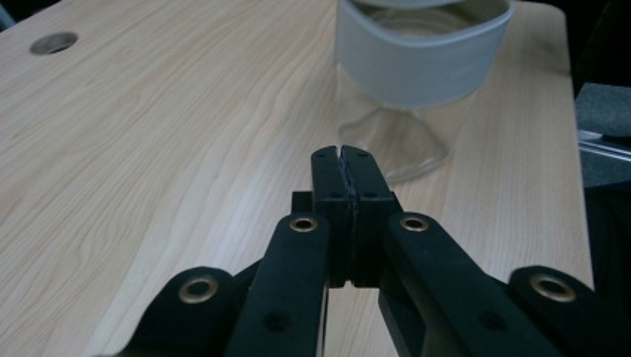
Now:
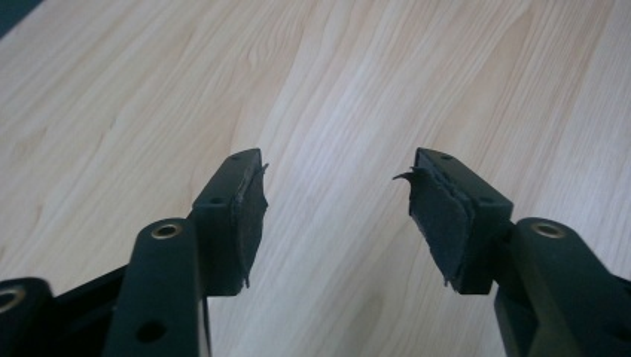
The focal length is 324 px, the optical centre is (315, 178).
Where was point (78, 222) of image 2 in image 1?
out of view
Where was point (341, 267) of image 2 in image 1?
out of view
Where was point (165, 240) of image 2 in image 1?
on the gripper
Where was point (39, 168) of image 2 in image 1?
out of view
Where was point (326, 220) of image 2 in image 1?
out of view
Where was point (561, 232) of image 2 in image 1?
on the gripper
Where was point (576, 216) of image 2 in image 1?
out of view
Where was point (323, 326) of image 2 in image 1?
out of view
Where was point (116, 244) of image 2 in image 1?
out of view
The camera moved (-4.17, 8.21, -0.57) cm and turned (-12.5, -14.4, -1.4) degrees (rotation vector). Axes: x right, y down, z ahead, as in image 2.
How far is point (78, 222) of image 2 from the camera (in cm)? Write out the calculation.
Match in image 1: out of view, so can't triangulate
Estimated depth: about 21.0 cm
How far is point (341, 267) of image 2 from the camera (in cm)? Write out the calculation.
Match in image 1: out of view, so can't triangulate
Estimated depth: about 15.7 cm
